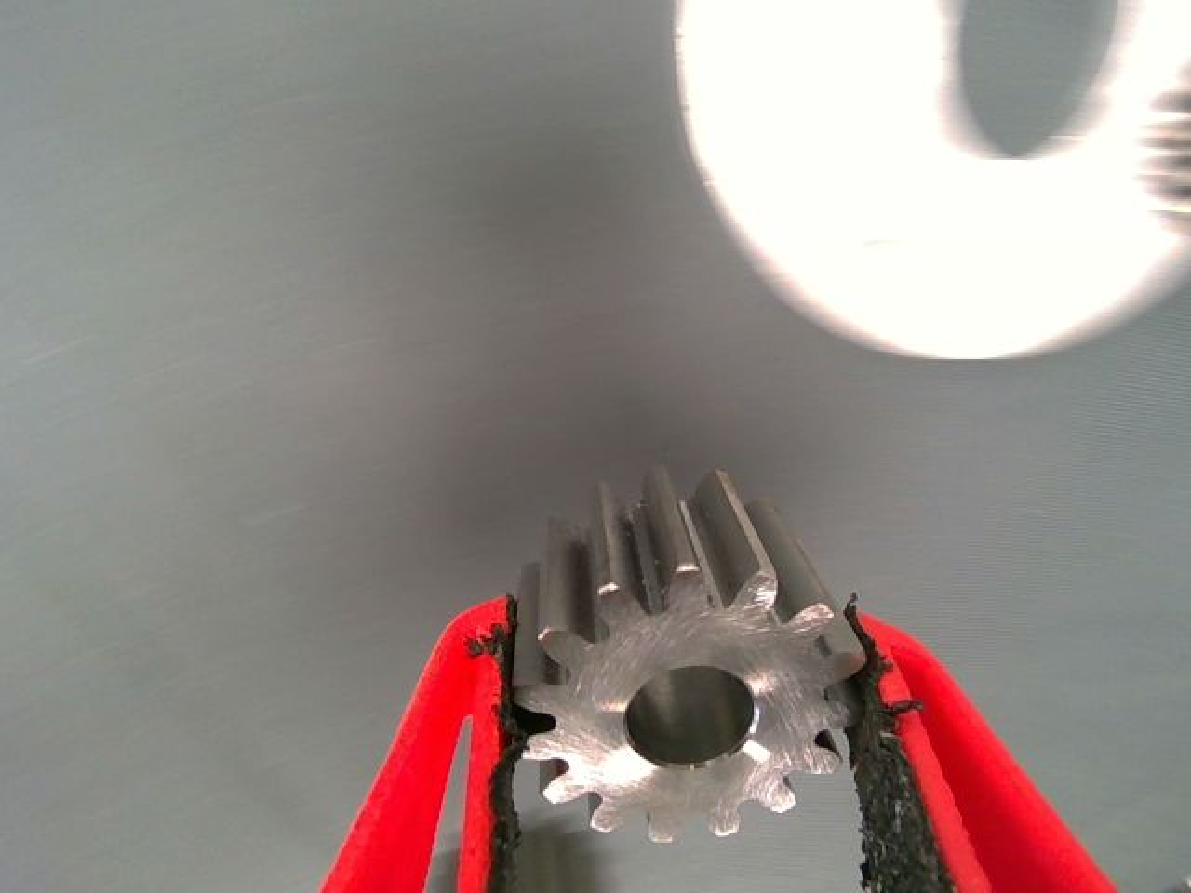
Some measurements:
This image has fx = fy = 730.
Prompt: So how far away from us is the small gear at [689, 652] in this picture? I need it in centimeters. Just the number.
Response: 8.2

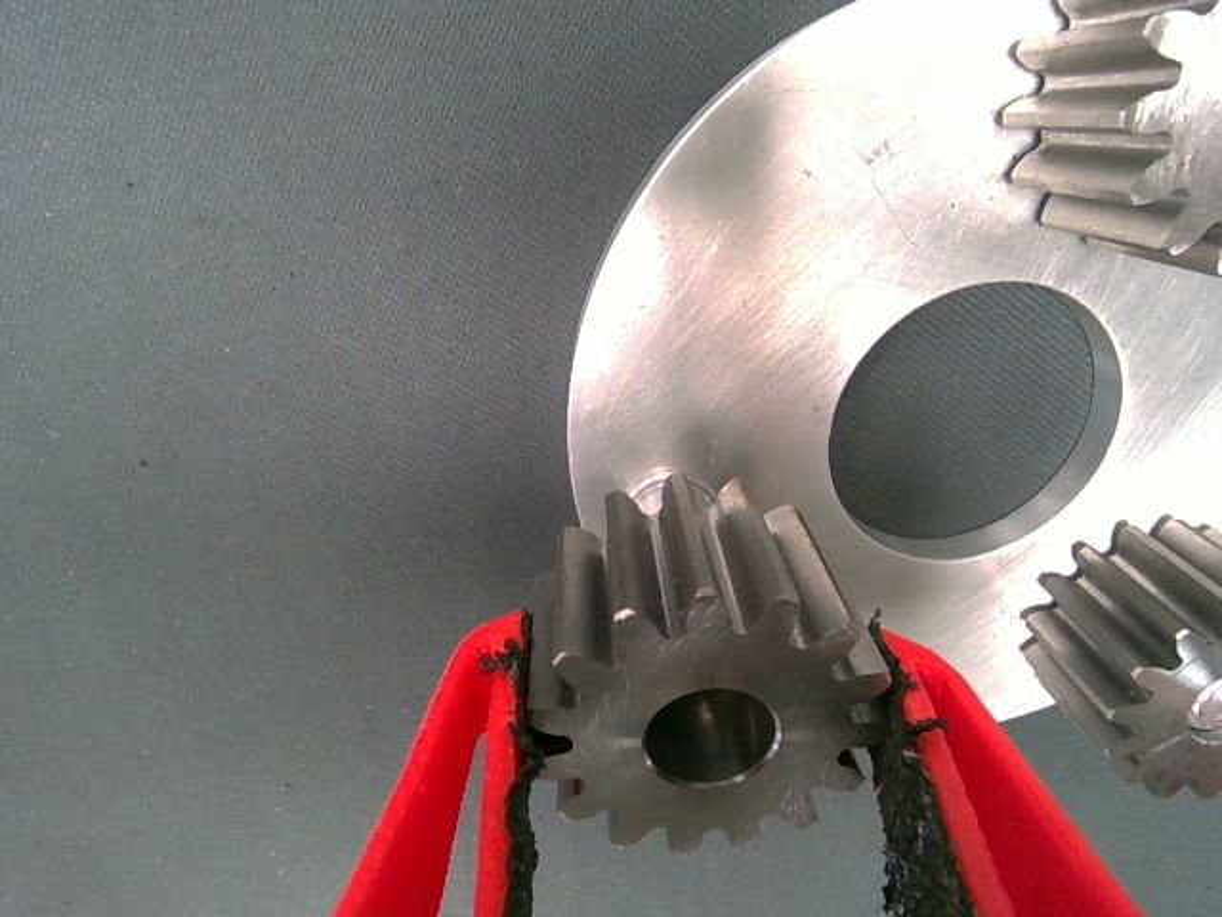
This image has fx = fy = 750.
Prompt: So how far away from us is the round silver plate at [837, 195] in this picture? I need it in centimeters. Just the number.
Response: 10.6

